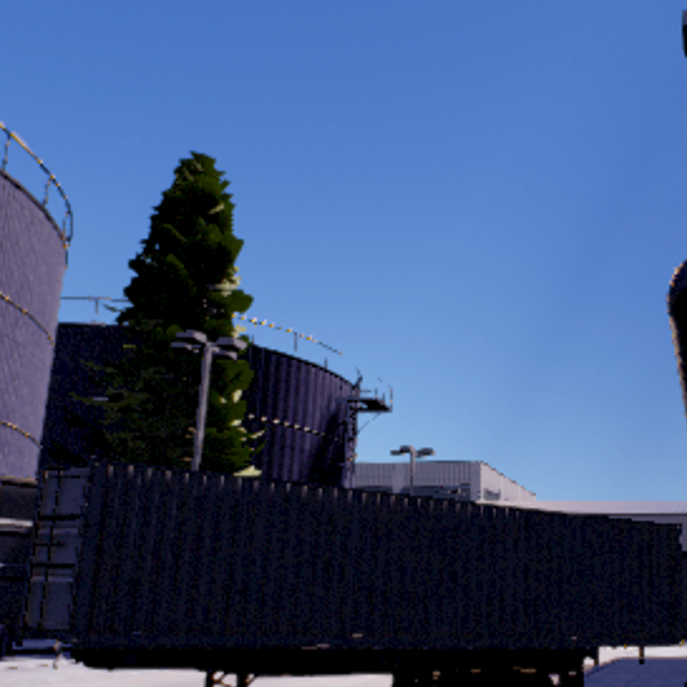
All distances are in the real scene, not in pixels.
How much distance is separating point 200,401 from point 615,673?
50.7 ft

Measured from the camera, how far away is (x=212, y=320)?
95.3 ft

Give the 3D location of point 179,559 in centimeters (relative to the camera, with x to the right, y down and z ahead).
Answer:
(-219, 306, 1125)

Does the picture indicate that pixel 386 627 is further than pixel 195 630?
Yes

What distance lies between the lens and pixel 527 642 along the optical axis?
1302 centimetres

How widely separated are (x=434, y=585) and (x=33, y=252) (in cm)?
1610

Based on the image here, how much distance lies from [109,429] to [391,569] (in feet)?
73.7

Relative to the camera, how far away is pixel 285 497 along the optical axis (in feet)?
39.5

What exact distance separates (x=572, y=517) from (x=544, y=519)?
2.10 feet

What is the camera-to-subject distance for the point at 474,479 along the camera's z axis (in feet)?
246

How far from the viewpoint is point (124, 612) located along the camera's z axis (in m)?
10.8

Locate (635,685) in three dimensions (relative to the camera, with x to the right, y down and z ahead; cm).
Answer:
(698, 823, 1761)

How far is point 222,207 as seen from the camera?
3171 centimetres

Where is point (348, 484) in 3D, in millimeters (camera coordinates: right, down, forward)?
(419, 7105, 39164)

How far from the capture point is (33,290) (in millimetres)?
23905

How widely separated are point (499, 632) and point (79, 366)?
24680mm

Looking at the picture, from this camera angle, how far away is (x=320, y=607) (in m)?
11.8

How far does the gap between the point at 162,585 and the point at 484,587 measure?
17.2 feet

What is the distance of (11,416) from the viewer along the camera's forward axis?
22.6 metres
